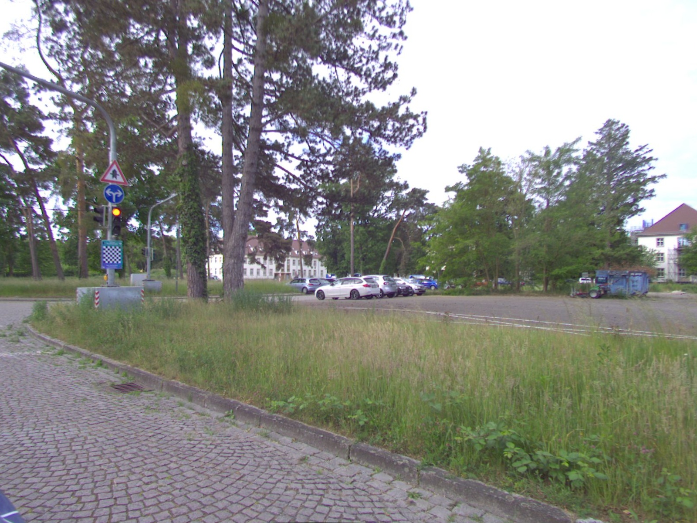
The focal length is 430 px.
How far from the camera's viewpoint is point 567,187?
101 feet

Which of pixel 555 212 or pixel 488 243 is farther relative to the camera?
pixel 555 212

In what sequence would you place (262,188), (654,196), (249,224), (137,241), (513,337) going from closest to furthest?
(513,337)
(249,224)
(262,188)
(137,241)
(654,196)

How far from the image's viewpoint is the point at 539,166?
100 feet

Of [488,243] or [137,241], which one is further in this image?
[137,241]

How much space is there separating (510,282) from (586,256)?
16.4ft

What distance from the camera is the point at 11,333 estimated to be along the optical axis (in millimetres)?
10967

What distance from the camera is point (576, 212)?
1095 inches

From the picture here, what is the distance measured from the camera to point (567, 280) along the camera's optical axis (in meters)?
28.8

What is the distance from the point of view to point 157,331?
9.22 metres

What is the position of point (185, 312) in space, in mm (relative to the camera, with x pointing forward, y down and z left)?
(12781, 1489, 4903)

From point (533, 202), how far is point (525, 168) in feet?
13.7

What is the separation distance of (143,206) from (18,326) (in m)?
32.9

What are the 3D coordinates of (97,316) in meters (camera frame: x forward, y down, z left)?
(9.42, 1.20, 5.64)

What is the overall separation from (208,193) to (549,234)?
20762 millimetres

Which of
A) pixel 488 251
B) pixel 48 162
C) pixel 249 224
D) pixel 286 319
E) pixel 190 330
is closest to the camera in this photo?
pixel 190 330

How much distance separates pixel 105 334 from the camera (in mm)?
8815

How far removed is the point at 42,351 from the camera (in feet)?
28.6

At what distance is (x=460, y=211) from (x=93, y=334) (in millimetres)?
26049

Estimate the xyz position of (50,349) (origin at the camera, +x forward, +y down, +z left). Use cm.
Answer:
(898, 184, 643)

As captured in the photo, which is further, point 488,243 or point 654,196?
point 654,196

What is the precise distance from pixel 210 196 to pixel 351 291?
407 inches

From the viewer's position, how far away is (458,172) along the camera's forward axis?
32.5 metres
